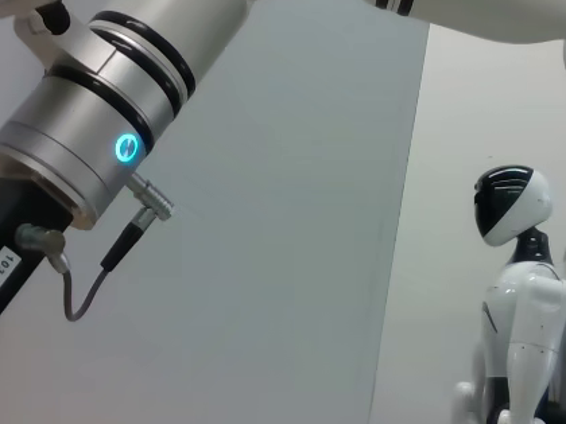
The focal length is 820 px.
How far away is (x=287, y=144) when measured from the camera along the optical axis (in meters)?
0.854

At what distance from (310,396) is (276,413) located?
0.126 ft

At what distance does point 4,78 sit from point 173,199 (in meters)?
0.205

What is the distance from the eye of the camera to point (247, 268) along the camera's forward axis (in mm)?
846

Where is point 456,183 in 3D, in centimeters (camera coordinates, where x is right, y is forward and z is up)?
(57.2, 273.6, 9.4)

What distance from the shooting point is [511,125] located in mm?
2753

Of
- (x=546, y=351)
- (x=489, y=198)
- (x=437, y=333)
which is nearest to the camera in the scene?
(x=546, y=351)

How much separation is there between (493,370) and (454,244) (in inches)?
27.37

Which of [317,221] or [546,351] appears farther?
[546,351]

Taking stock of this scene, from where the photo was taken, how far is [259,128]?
2.813 ft

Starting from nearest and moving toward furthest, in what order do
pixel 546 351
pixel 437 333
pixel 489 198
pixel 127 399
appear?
pixel 127 399 → pixel 546 351 → pixel 489 198 → pixel 437 333

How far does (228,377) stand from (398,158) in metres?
0.284

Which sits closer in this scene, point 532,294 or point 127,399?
point 127,399

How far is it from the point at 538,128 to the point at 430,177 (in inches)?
15.21

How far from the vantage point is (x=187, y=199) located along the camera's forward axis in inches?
33.71

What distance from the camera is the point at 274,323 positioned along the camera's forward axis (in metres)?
0.839

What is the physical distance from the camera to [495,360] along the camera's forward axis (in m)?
2.088

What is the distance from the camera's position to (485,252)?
2.709 meters

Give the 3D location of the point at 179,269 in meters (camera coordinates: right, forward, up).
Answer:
(-0.107, 0.851, -0.060)

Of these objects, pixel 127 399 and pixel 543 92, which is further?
pixel 543 92

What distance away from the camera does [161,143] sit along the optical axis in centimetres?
86.3

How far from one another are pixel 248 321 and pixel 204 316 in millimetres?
46

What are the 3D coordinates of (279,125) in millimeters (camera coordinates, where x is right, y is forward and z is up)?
(-4, 856, 90)
